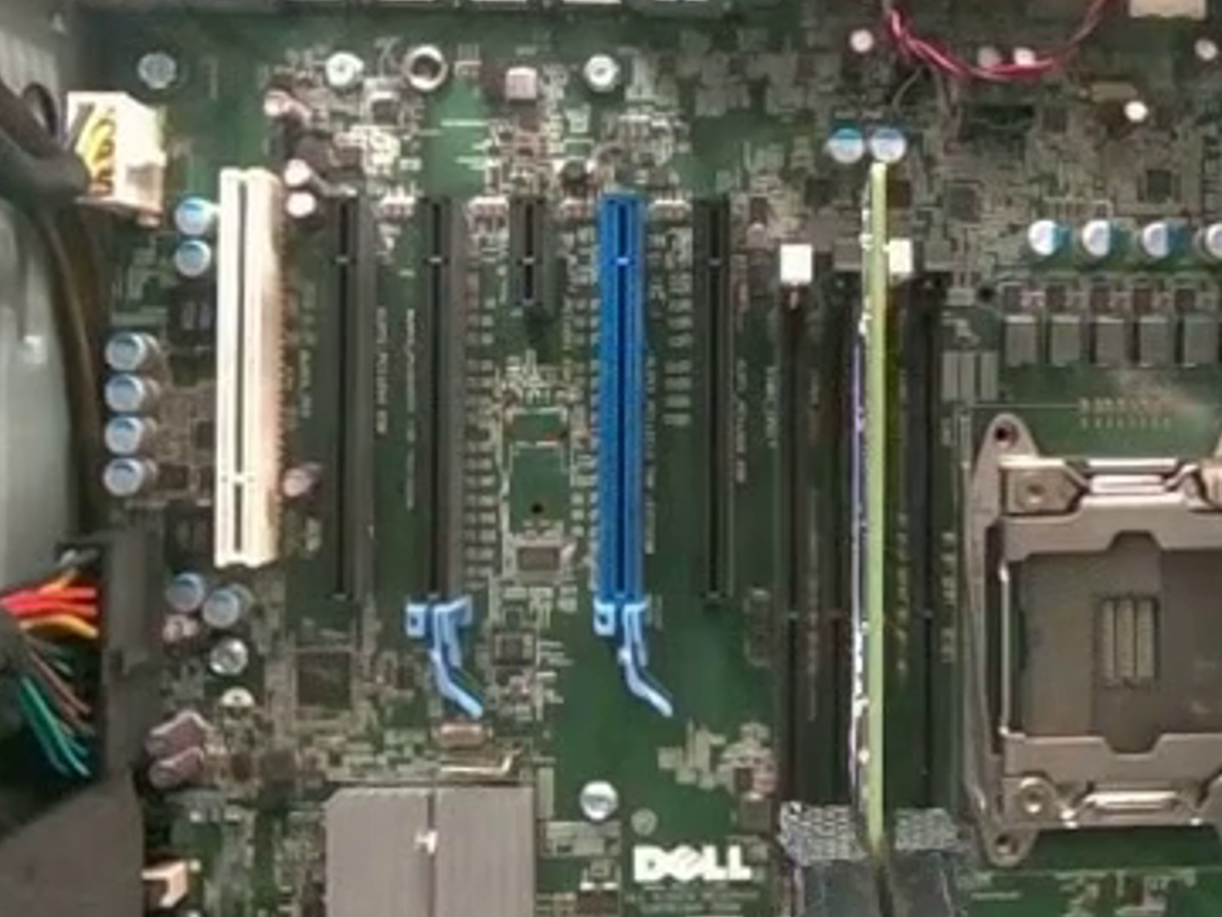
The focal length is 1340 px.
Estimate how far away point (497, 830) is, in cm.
29.6
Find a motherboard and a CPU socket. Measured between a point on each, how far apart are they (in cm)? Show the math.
Motherboard: pixel (609, 270), depth ≈ 29.8 cm
CPU socket: pixel (1128, 708), depth ≈ 30.7 cm
Gap in the image plane ≈ 15.5 cm
Depth gap = 30.7 - 29.8 = 0.9 cm
Distance = √(gap in the image plane² + depth gap²) = √(15.5² + 0.9²) = 15.5 cm
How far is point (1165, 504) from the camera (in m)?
0.305
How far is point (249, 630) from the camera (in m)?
0.299
